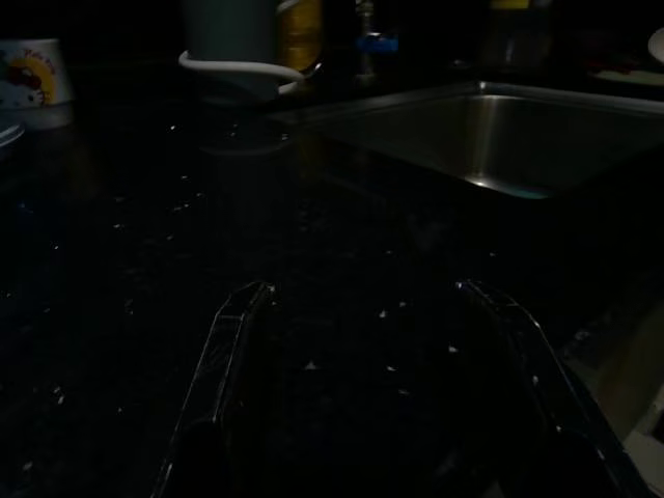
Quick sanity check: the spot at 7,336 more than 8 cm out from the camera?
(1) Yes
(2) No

1

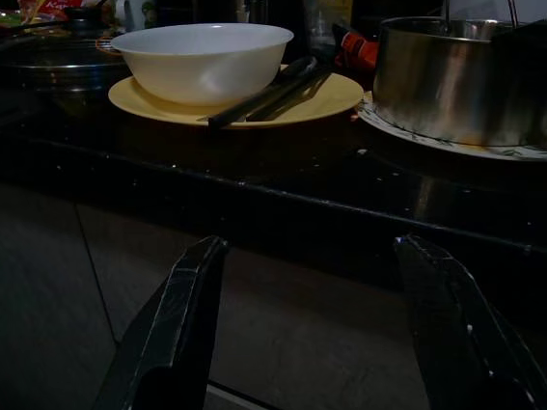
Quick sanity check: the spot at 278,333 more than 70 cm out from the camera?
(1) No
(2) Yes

1

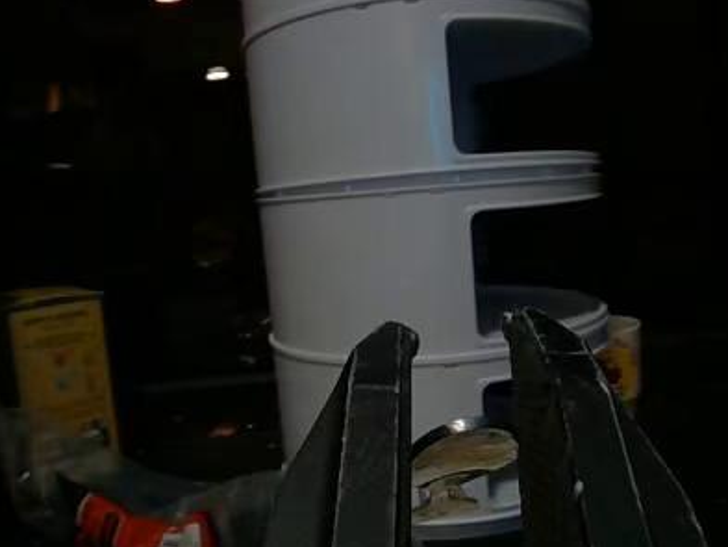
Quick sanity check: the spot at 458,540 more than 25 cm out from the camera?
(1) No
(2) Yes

2

